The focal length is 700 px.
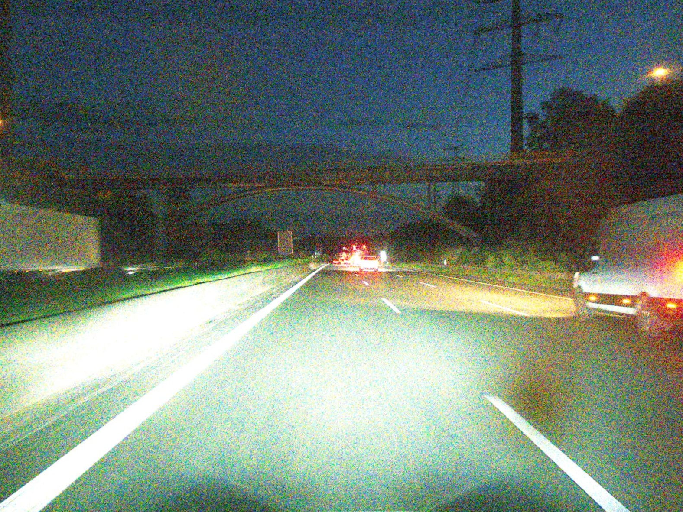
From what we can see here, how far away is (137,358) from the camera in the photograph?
1024cm

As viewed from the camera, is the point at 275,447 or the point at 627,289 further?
the point at 627,289

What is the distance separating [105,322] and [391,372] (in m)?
3.88

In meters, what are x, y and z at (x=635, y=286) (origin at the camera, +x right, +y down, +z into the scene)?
(6.10, 0.62, 14.44)

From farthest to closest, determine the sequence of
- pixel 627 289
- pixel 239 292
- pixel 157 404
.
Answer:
pixel 239 292 > pixel 627 289 > pixel 157 404

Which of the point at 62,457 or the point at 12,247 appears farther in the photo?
the point at 12,247

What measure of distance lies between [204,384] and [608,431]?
451 centimetres

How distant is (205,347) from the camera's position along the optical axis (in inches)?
451

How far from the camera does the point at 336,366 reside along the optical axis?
9.67 metres

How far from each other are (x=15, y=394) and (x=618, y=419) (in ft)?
18.7

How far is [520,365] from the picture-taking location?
32.2ft

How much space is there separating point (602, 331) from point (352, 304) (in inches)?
354

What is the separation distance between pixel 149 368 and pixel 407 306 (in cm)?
1271

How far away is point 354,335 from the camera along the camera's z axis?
13.7 metres

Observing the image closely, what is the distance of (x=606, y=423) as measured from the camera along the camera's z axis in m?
6.42

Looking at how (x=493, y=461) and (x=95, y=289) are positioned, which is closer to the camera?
(x=493, y=461)

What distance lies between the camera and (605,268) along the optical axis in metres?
16.1

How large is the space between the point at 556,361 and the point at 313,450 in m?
5.79

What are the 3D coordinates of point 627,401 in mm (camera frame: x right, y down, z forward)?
(3084, 1496, 7495)

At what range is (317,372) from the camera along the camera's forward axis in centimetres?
919

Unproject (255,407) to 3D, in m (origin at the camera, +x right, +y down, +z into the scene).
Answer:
(-0.86, 1.46, 7.06)

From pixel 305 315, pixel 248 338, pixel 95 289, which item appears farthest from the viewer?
pixel 305 315

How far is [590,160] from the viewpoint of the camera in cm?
4189
